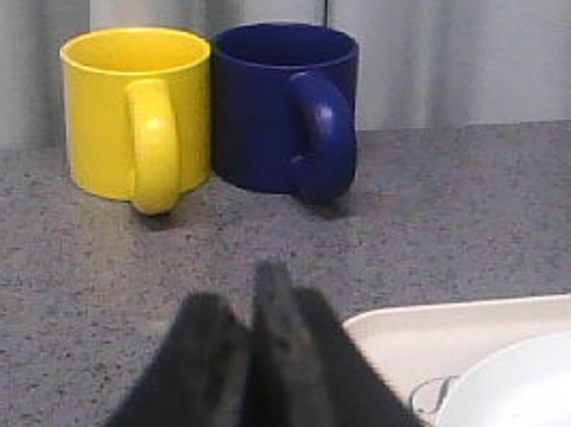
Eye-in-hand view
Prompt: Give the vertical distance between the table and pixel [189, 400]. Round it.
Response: about 21 centimeters

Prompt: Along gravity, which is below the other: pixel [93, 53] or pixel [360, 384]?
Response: pixel [93, 53]

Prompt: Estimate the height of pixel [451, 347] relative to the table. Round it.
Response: about 0 centimeters

